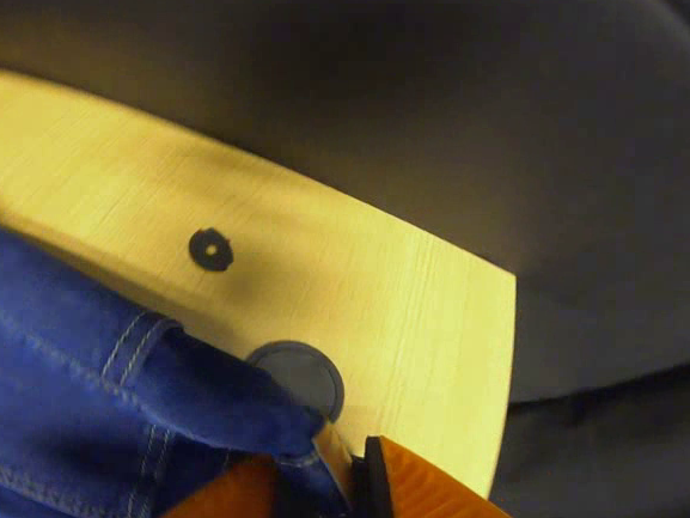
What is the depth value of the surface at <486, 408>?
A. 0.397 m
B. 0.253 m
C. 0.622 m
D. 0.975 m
B
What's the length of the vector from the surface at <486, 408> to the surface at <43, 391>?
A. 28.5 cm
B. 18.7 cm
A
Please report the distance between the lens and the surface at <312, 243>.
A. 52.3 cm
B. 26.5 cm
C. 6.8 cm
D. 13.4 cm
B
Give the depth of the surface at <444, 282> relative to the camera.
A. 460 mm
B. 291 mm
B
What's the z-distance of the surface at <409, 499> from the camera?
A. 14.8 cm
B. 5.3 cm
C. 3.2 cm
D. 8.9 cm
D
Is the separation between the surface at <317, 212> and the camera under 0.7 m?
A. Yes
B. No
A
